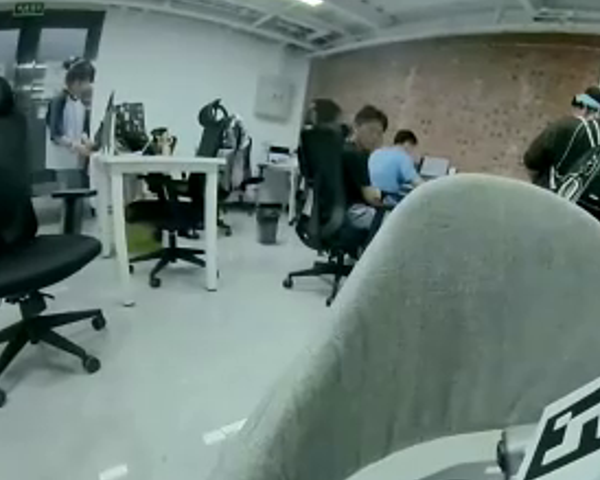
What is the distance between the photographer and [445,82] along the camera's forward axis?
129.68 inches

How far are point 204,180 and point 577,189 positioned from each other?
213.4 cm

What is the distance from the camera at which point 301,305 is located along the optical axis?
191.8cm

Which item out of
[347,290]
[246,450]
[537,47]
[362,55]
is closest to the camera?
[246,450]

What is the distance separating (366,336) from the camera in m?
0.233

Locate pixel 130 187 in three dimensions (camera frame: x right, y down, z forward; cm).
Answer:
(-151.2, -51.0, 312.1)

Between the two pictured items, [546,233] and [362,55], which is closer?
[546,233]

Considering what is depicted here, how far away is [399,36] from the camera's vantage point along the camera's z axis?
373.0 centimetres

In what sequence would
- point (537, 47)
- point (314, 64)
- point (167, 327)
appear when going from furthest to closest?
point (314, 64) → point (537, 47) → point (167, 327)

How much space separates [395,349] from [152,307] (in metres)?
1.775

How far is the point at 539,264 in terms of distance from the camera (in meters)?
0.267

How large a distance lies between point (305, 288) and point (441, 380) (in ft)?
6.386

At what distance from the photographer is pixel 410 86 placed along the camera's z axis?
12.142 ft

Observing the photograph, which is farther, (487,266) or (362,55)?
(362,55)

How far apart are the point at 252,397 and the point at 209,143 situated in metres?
1.685

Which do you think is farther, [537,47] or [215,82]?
[215,82]

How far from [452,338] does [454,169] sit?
299.1cm

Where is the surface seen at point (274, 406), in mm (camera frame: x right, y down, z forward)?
(-19, 93, 178)

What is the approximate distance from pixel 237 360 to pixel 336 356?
4.053ft

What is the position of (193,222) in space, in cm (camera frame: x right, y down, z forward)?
(-66.7, -12.3, 223.2)

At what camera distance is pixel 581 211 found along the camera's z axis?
265 millimetres

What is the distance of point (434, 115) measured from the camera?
3.397 m

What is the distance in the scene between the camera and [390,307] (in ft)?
0.808
